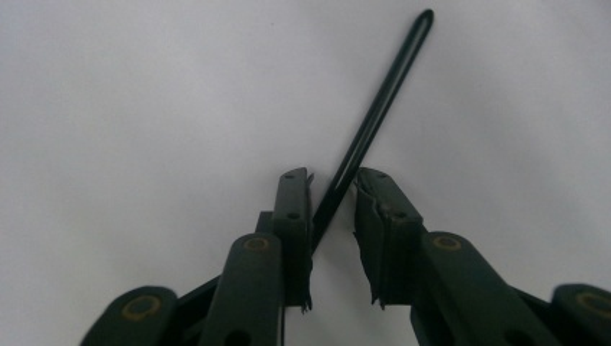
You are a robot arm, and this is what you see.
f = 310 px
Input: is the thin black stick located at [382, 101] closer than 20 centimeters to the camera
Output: yes
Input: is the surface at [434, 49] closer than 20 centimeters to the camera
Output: yes
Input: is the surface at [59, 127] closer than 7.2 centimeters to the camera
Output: no
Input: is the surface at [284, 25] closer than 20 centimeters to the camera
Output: yes
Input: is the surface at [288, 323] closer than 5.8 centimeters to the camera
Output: no
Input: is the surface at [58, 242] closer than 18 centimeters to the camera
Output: yes
